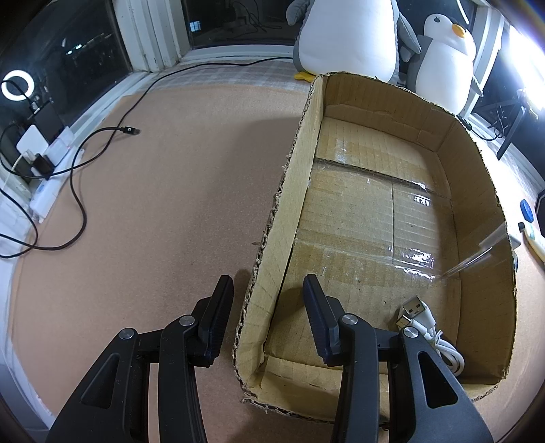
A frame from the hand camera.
i need the depth for the surface at x=413, y=89
In cm, please. Round it. Just the number.
Answer:
25
the depth at the surface at x=318, y=361 in cm? Round it. Just the number.
Answer:
11
Now find how far the surface at x=231, y=314 is from the surface at x=318, y=361. In cm, please. Round it. Just the number.
Answer:
6
Nearer to camera: the surface at x=169, y=112, or the surface at x=124, y=202?
Answer:
surface at x=124, y=202
Estimate the distance from the camera to the surface at x=112, y=216. In cm, please. Round it. Just the number.
Answer:
16
the surface at x=231, y=314 further than 10 cm from cam
Answer yes or no.
Answer:
Yes.
Please report the distance between the lens and the surface at x=390, y=353. In cm, please. Round it. Just the number.
Answer:
6
If I drew a straight line from the surface at x=112, y=216 to the surface at x=390, y=353, how long would it be in cm? Round it. Just the number.
Answer:
23
